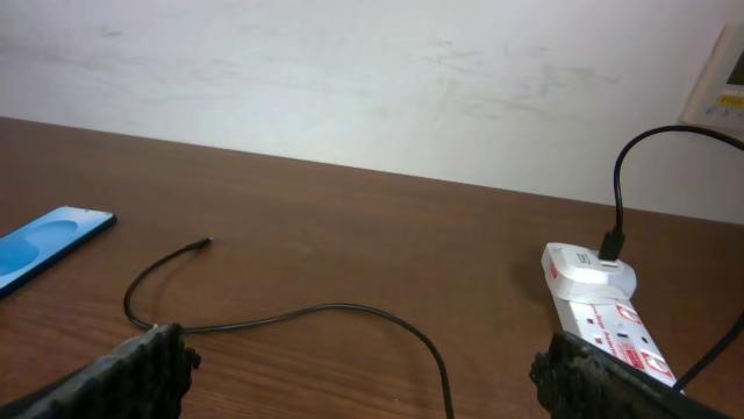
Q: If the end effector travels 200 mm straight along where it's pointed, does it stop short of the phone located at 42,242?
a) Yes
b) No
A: a)
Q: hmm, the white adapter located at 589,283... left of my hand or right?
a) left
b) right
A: b)
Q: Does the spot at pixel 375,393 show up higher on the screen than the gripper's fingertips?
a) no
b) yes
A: a)
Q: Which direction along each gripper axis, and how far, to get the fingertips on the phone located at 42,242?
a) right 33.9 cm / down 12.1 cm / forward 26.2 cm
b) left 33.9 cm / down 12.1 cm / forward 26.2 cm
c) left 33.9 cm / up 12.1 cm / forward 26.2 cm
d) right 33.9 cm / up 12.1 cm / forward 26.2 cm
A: b)
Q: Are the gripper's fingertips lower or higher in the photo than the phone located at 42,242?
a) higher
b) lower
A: b)
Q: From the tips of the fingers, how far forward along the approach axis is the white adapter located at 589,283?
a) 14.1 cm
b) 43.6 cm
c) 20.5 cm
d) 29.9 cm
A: c)
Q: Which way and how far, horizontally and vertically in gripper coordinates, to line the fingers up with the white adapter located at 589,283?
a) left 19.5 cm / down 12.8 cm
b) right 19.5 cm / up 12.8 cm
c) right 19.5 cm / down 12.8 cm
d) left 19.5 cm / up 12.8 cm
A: c)
